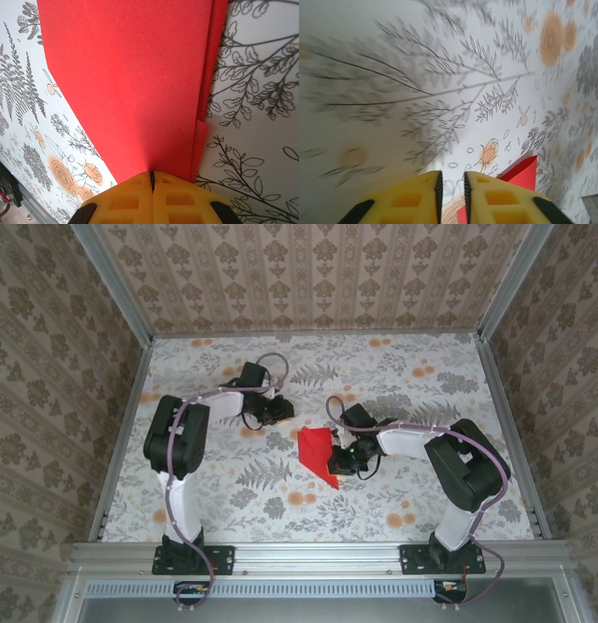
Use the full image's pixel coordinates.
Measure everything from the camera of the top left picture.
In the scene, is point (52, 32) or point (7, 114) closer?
point (52, 32)

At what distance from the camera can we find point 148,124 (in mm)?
80

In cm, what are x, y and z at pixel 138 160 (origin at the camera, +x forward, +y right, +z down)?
(9.4, -0.7, 2.5)

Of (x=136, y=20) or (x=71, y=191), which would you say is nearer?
(x=136, y=20)

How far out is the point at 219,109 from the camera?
0.062m

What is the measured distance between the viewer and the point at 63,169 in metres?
0.162

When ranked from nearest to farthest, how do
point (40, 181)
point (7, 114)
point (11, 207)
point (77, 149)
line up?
point (77, 149) < point (7, 114) < point (40, 181) < point (11, 207)

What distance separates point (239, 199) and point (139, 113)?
2.08 inches

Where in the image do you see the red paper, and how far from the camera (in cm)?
[131, 79], 7.6 cm

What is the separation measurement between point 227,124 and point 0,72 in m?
0.196

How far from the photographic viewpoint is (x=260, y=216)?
0.068 meters

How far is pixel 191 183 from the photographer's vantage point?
7.7 centimetres

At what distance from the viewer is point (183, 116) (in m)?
0.069

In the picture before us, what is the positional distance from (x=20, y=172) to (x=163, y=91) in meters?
0.287

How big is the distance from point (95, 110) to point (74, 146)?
49 mm

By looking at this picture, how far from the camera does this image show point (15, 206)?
367 millimetres

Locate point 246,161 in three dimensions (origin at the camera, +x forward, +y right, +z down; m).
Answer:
(0.064, 0.033, 0.017)

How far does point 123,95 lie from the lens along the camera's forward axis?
0.082m
